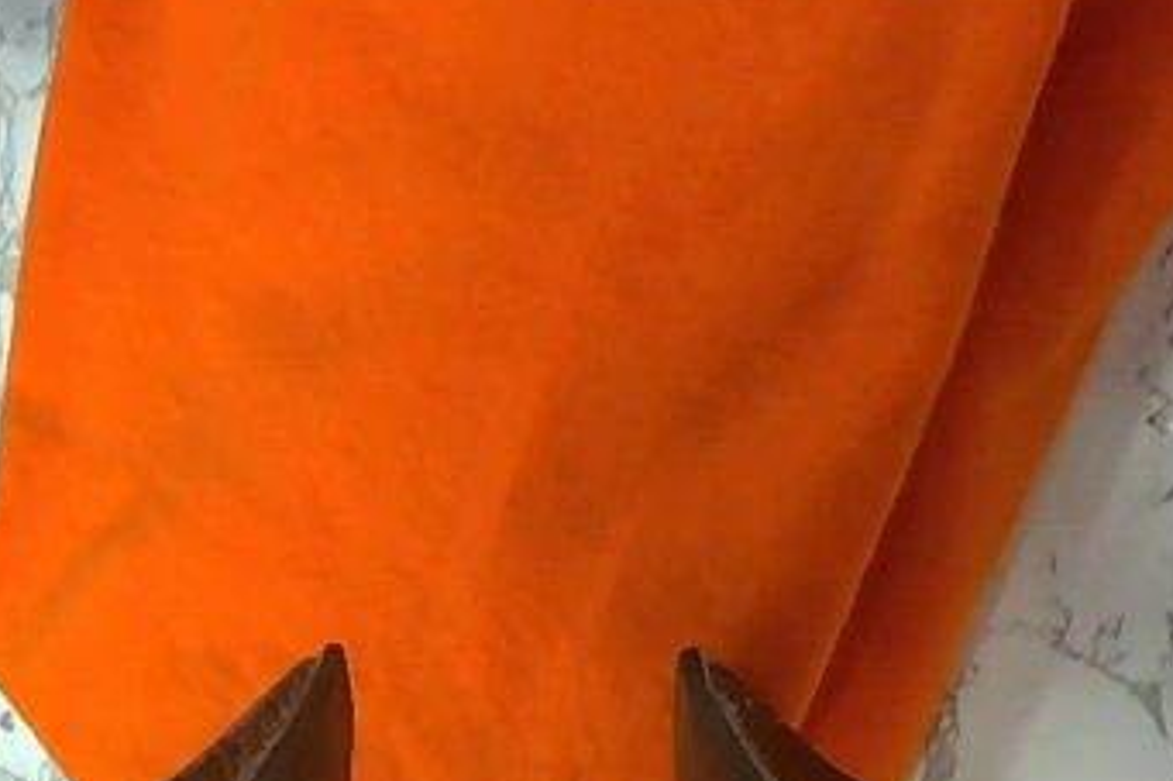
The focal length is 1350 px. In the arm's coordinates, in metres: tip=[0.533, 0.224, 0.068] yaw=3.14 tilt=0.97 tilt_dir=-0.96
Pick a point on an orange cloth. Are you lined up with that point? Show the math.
Orange cloth: at (627, 125)
Where the gripper would land, going straight down: (634, 653)
Error right in the image ~ -0.001 m
Error up in the image ~ 0.064 m
Image right, in the arm's axes = (cos(yaw), sin(yaw)) = (cos(3.14), sin(3.14)) = (-1.000, 0.002)
Image up, in the arm's axes = (-sin(yaw), cos(yaw)) = (-0.002, -1.000)
Move = error right * image right + error up * image up = -0.001 * (-1.000, 0.002) + 0.064 * (-0.002, -1.000) = (0.001, -0.064) m
Target = tip + move = (0.533, 0.224) + (0.001, -0.064) = (0.534, 0.160) m
Length of the move = sqrt(0.001**2 + (-0.064)**2) = 0.064 m
Lined up (within 0.02 m)? 0.064 >= 0.02, so no
